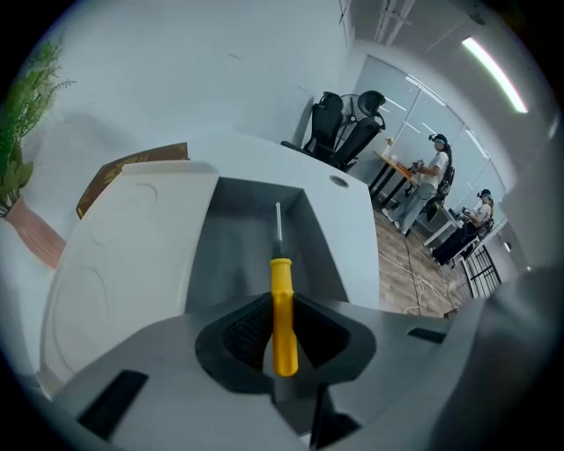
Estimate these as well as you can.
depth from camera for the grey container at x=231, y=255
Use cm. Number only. 15.3
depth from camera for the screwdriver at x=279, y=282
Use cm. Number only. 10.6
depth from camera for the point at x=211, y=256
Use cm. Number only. 14.4
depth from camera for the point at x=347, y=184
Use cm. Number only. 38.6
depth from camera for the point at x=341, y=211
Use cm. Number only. 27.6
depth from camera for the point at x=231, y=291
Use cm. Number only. 12.9
